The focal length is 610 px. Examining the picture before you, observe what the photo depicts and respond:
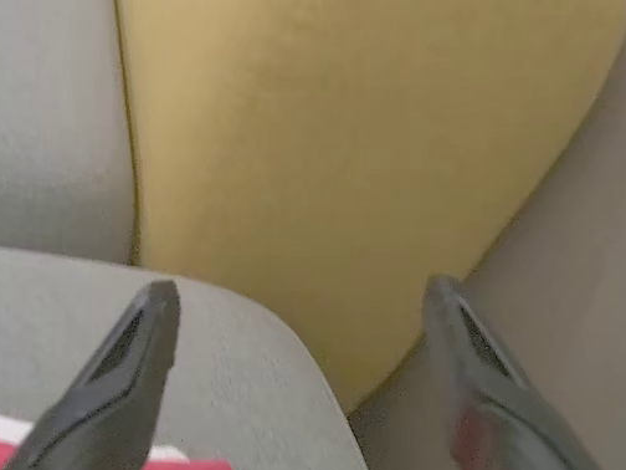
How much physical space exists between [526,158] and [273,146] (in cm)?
20.7

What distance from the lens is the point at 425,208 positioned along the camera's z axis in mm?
502

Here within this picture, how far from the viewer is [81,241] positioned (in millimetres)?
491

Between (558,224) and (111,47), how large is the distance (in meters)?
0.513

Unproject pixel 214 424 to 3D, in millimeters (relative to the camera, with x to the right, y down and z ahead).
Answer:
(-52, 99, 316)

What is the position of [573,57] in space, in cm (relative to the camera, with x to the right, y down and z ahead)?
(18.7, -12.8, 44.8)

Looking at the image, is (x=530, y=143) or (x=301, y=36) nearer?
(x=301, y=36)

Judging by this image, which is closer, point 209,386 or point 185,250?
point 209,386

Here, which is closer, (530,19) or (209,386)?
(209,386)

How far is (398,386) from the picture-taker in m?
0.703

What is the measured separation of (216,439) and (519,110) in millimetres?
322

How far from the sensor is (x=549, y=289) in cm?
53.4

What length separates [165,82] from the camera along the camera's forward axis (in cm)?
54.9

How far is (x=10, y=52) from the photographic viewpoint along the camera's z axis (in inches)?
21.39

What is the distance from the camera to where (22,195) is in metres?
0.455

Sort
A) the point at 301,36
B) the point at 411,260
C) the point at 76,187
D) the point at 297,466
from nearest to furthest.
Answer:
the point at 297,466
the point at 301,36
the point at 76,187
the point at 411,260

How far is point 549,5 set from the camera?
1.378ft

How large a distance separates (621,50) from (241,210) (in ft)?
1.113

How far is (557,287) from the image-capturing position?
1.730ft

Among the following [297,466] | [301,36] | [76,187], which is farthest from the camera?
[76,187]

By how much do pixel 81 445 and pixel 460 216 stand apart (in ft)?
1.557

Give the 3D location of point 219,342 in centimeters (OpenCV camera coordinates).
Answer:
(-5.8, 6.6, 37.4)

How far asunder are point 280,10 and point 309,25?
0.076ft
